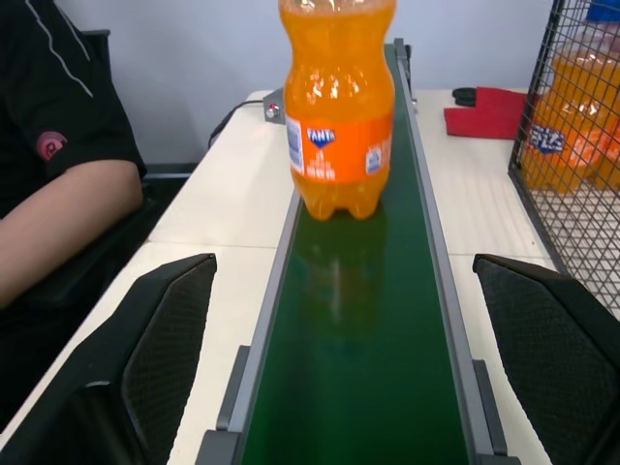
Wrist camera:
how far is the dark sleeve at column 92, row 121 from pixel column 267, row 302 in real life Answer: Estimated: 17 inches.
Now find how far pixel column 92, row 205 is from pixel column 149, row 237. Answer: I'd say 5 inches.
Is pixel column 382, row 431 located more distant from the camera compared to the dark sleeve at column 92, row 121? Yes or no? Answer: No
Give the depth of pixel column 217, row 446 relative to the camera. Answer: That's 5 inches.
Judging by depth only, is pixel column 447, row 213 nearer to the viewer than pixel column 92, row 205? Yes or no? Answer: Yes
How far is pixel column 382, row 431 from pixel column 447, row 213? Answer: Roughly 10 inches.
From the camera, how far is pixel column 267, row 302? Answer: It's roughly 7 inches from the lens.
